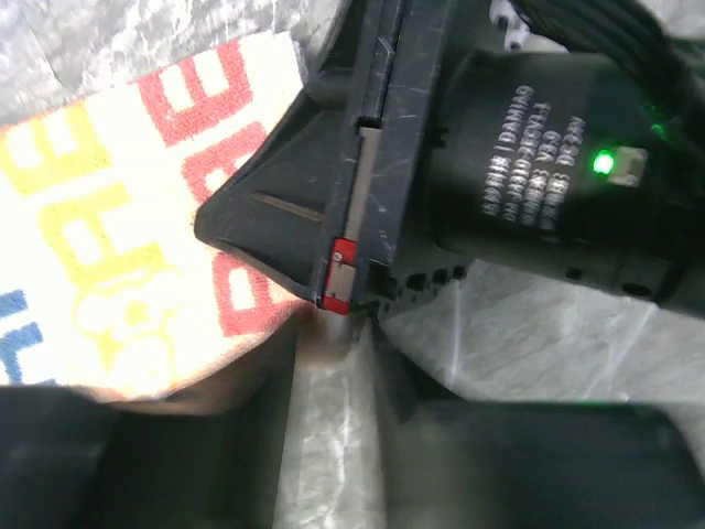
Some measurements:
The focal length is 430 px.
<question>What's the additional depth of the spot at 147,190 compared with the spot at 704,251? [inches] Answer in a sentence.</question>
<answer>The spot at 147,190 is 3.8 inches farther back.</answer>
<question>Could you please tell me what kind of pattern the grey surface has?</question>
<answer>Marble-like veining</answer>
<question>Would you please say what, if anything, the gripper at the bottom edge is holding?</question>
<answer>Nothing clearly visible</answer>
<question>Give the depth of the cream towel near 100,220 relative to the camera. [inches] Tell me briefly.</question>
<answer>Estimated at 7.1 inches.</answer>
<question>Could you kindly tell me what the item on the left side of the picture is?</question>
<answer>A towel with colourful lettering</answer>
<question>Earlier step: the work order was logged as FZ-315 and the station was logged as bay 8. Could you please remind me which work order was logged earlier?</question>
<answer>FZ-315</answer>
<question>What's the depth to the spot at 468,335? [inches] Tell me briefly.</question>
<answer>Estimated at 7.8 inches.</answer>
